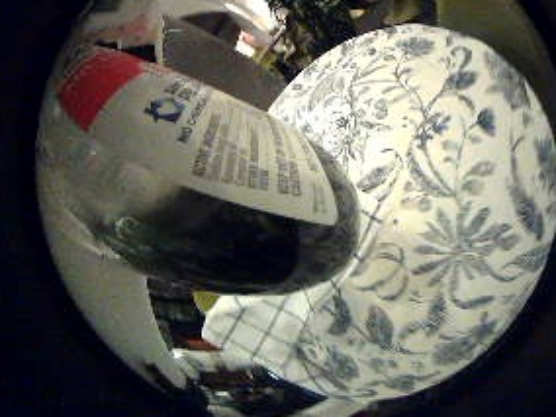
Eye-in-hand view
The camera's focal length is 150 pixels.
A string stretched from the surface at (355, 138) to the surface at (400, 265) would measure 200 millimetres.
The surface at (259, 67) sits 1121 millimetres from the camera.
Between the surface at (386, 198) and the surface at (355, 138), the one closer to the camera is the surface at (386, 198).
Depth comparison of the surface at (372, 102) and the surface at (312, 67): the farther is the surface at (312, 67).
The vector from the surface at (372, 102) to the surface at (386, 198) has a length of 168 millimetres.
The surface at (265, 98) appears at a camera distance of 1333 millimetres.
Along the camera's viewing axis, the surface at (400, 265) is 137 millimetres out.
As the crow flies, the surface at (259, 67) to the surface at (312, 67) is 1336 millimetres.
